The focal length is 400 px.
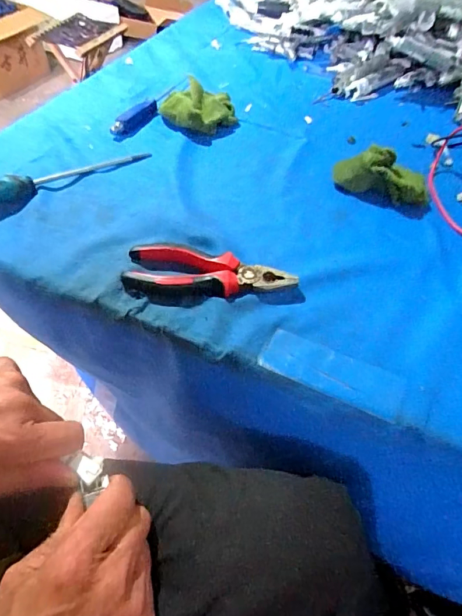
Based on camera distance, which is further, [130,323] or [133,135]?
[133,135]

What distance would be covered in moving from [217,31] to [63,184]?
491 millimetres

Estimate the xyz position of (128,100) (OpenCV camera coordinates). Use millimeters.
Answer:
(-148, -300, 583)

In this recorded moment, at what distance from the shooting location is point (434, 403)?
318 millimetres

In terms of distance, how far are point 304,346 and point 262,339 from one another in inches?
1.45

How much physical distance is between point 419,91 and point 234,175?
0.37 m

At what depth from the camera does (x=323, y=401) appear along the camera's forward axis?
1.056ft

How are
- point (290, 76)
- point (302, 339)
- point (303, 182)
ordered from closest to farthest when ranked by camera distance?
point (302, 339) → point (303, 182) → point (290, 76)

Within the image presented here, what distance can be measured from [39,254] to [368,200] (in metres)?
0.36

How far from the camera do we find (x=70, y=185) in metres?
0.46

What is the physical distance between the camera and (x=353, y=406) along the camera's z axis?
0.32 meters

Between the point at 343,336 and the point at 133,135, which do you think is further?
the point at 133,135

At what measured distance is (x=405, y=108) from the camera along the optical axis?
0.61m

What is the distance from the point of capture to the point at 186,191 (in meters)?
0.46

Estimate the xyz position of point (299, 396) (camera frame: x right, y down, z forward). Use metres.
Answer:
(0.056, 0.072, 0.329)

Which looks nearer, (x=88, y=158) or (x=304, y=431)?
(x=304, y=431)

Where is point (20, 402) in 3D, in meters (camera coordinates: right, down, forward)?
(-0.138, 0.062, 0.265)

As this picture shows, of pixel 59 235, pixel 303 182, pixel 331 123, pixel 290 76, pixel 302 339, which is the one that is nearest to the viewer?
pixel 302 339

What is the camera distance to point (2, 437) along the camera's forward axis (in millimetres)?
250

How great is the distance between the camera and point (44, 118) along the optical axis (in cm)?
55.1

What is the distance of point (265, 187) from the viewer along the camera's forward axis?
1.568 feet

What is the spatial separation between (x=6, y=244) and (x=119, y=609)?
330 millimetres

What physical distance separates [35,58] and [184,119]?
5.739 feet
